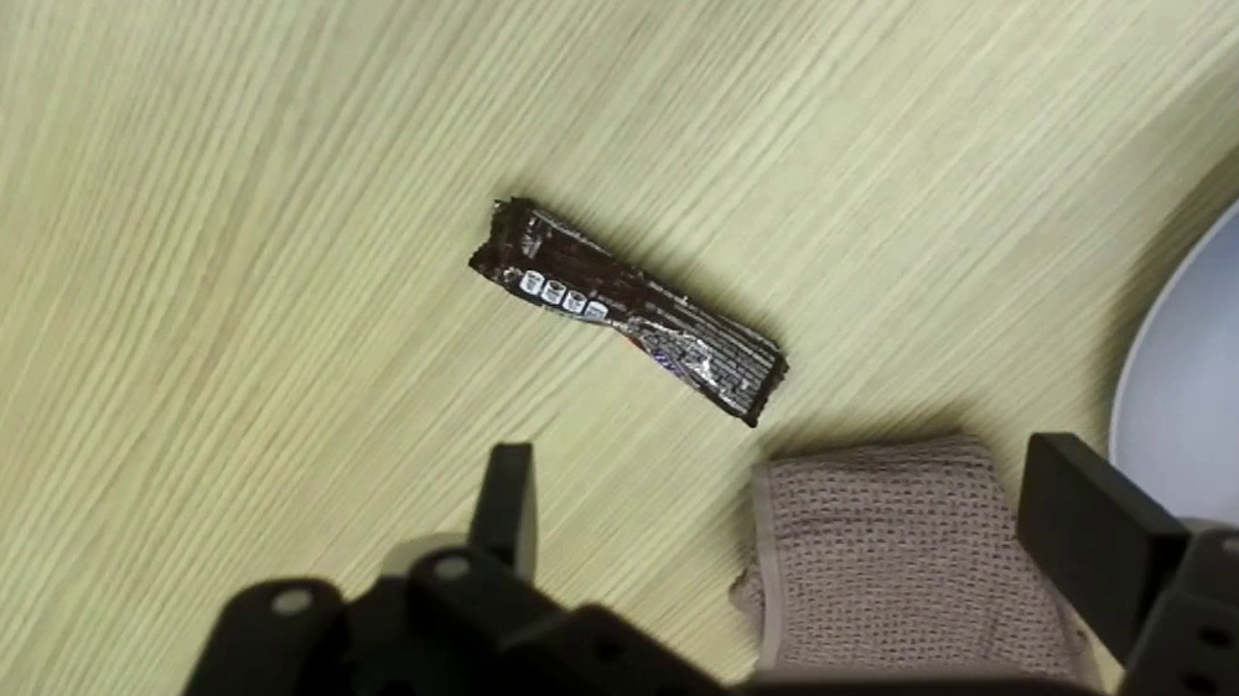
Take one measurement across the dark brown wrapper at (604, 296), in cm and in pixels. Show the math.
True size ≈ 12.2 cm
Edge pixels: (491, 230), (769, 392)
Size in pixels = √((769 − 491)² + (392 − 230)²) = 322 px
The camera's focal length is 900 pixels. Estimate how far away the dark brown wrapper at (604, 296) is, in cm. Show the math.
Depth = focal length × true size / size in pixels = 900 × 12.2 / 322 = 34.1 cm
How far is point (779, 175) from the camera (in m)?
0.327
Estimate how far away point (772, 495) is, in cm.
36.8
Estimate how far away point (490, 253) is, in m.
0.331
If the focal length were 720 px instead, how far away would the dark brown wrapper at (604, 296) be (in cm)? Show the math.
Depth = focal length × true size / size in pixels = 720 × 12.2 / 322 = 27.3 cm
